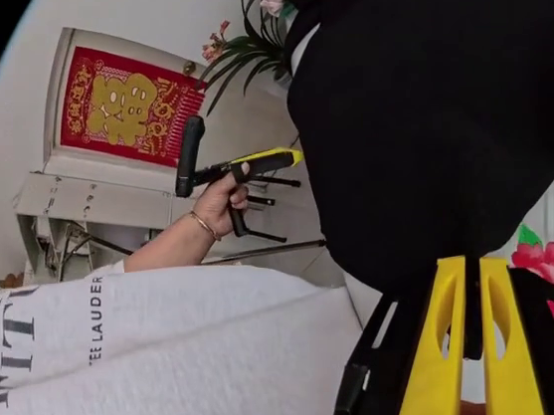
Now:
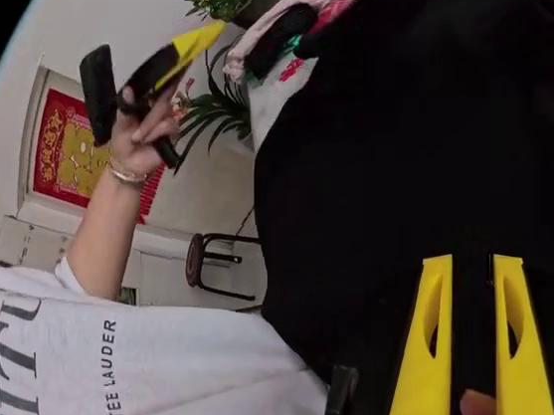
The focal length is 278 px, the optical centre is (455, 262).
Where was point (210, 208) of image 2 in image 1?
[243, 148]
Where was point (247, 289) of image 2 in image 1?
[279, 231]
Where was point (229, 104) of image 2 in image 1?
[265, 46]
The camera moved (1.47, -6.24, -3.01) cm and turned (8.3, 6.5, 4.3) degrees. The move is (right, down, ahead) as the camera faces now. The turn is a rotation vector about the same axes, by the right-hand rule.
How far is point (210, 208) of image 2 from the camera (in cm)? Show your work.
In image 1: (243, 148)
Lens distortion: too large to triangulate
Depth by eye ≈ 153.3 cm
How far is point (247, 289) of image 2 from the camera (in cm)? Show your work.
In image 1: (279, 231)
Lens distortion: too large to triangulate
Depth by eye ≈ 174.2 cm
